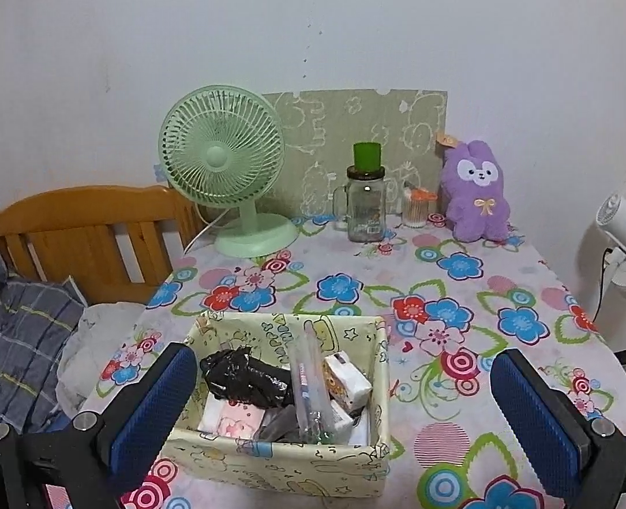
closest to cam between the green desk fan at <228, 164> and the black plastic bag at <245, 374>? The black plastic bag
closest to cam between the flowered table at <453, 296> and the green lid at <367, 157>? The flowered table
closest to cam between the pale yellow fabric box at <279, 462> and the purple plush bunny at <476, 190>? The pale yellow fabric box
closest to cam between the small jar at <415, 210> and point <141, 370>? Point <141, 370>
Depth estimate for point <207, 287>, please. 59.9cm
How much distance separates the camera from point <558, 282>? 51.1cm
